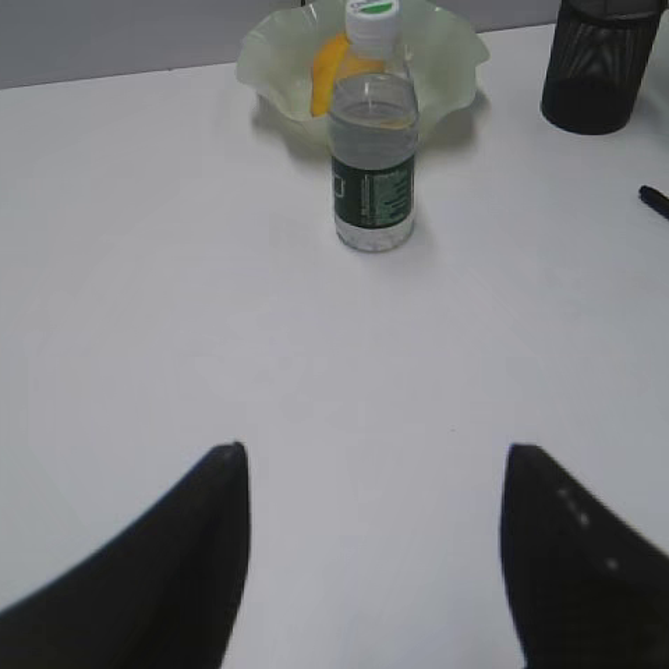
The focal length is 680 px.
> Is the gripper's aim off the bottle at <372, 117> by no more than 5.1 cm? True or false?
True
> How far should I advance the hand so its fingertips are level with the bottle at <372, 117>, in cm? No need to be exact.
34 cm
